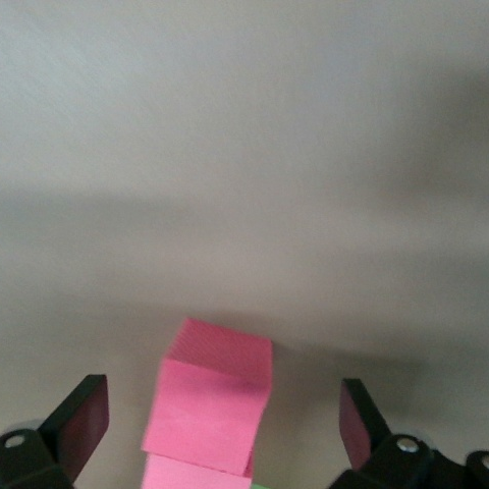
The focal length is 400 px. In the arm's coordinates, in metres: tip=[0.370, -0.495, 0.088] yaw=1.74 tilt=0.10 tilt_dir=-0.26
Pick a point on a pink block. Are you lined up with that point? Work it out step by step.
Pink block: at (213, 389)
Where the gripper would land: (241, 314)
Offset right in the picture ~ -0.011 m
Offset up in the picture ~ -0.021 m
Picture right, in the arm's axes = (cos(yaw), sin(yaw)) = (cos(1.74), sin(1.74)) = (-0.168, 0.986)
Picture up, in the arm's axes = (-sin(yaw), cos(yaw)) = (-0.986, -0.168)
Move = offset right * picture right + offset up * picture up = -0.011 * (-0.168, 0.986) + (-0.021) * (-0.986, -0.168) = (0.023, -0.007) m
Goal = tip + move = (0.370, -0.495) + (0.023, -0.007) = (0.393, -0.502) m
Distance to move = sqrt(0.023**2 + (-0.007)**2) = 0.024 m
Lined up (within 0.02 m)? 0.024 >= 0.02, so no
